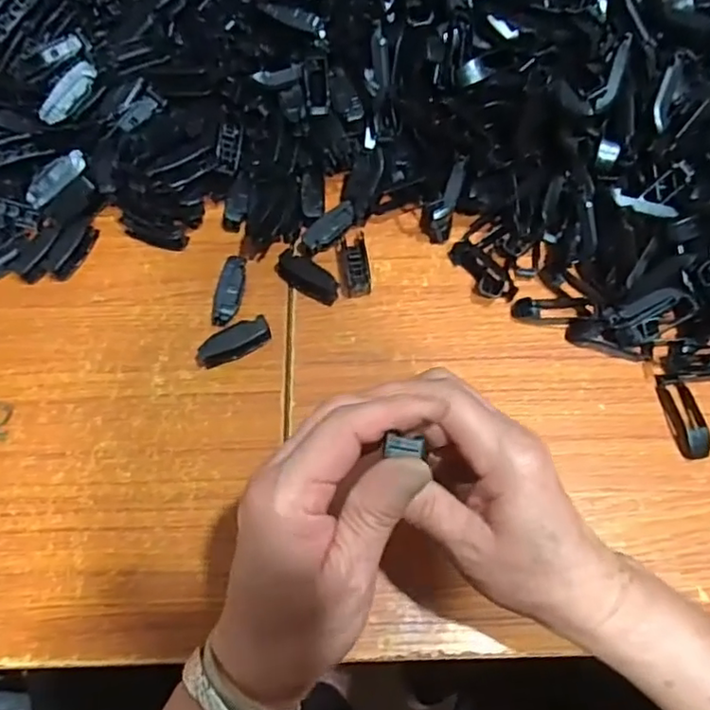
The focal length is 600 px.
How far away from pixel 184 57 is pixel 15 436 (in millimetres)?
284

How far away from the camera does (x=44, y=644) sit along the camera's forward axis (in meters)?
0.334

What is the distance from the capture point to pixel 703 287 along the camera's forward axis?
391mm

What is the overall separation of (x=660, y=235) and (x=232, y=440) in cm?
31.2

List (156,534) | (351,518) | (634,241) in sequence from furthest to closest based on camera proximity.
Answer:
(634,241) > (156,534) > (351,518)

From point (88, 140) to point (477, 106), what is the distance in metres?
0.276

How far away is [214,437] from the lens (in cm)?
38.4

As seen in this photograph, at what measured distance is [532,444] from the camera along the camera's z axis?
26.0 centimetres

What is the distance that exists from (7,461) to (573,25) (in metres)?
0.472

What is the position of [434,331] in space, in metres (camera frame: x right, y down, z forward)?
(0.056, -0.016, 0.414)

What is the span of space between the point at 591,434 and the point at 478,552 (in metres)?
0.164

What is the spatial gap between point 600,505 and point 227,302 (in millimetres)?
275

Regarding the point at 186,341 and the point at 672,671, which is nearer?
the point at 672,671

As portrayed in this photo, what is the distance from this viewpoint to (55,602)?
0.345 metres

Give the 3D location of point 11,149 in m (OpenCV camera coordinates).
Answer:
(-0.243, -0.146, 0.422)

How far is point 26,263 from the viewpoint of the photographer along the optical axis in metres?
0.424

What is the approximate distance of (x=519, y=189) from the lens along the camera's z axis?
0.421 m

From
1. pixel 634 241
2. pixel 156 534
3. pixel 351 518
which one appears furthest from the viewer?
pixel 634 241

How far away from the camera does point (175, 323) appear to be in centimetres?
41.8

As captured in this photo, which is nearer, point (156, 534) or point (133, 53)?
point (156, 534)

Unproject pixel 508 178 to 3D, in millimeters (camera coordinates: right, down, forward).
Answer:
(109, -125, 423)

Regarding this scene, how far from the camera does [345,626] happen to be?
23.7 centimetres

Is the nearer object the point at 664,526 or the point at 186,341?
the point at 664,526
